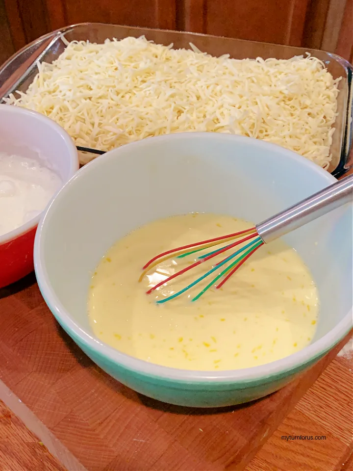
Report the depth value at the egg mixture at pixel (211, 319). Roughly is fine.
Answer:
50 centimeters
Is the spot at pixel (121, 198) farther from the camera than the shredded cheese at pixel (183, 95)? (Y/N)
Answer:
N
For this image, determine the depth of the spot at pixel (341, 85). Roughly is fine.
Answer:
74 centimeters
Tell me the distance between the egg mixture at pixel (211, 319) and the shredded cheese at pixel (183, 95). Roughly is fine.
Answer:
29 centimeters
Camera distance of the spot at pixel (199, 155)? Roughly is fine.
Answer:
55 centimeters
